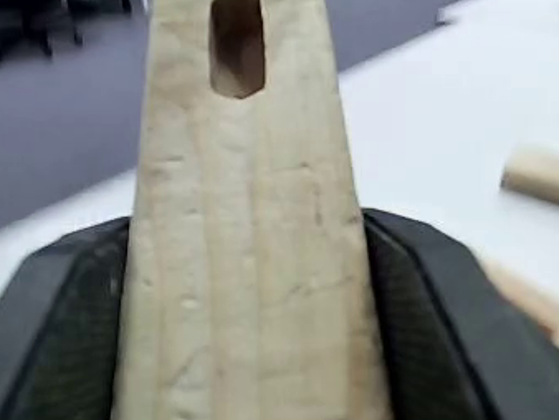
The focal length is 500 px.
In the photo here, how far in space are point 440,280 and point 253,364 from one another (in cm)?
2.8

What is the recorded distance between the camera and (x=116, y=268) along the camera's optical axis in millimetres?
78

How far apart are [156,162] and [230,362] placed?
0.037m

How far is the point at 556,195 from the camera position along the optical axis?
1.278 ft

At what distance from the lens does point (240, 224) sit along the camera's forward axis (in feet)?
0.268

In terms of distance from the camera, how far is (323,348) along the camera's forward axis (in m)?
0.074

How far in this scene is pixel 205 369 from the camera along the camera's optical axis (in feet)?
0.238

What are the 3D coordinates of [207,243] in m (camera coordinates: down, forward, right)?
(0.006, 0.080, -0.012)

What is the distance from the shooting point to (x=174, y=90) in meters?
0.091

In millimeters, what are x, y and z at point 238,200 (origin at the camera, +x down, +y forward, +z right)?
(-2, 83, -7)

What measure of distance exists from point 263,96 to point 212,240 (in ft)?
0.095

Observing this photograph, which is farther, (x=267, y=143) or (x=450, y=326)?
(x=267, y=143)

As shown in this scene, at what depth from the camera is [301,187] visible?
0.279 ft

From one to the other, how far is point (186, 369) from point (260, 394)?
0.037 feet

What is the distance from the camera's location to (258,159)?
8.7cm

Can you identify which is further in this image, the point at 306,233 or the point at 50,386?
the point at 306,233

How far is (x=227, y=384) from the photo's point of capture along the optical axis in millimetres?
72

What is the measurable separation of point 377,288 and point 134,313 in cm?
3.8

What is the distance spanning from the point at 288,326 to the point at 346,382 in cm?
1.1

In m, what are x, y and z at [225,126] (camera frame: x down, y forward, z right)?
(-0.015, 0.089, -0.010)
